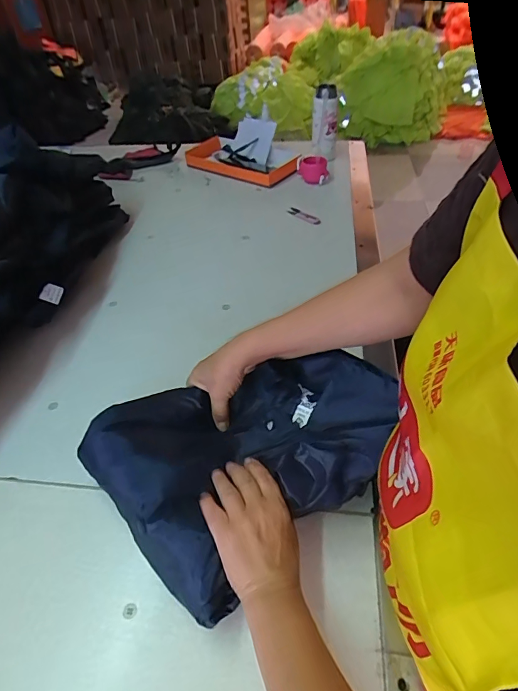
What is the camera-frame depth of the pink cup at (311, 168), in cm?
114.1
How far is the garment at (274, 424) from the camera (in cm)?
46.0
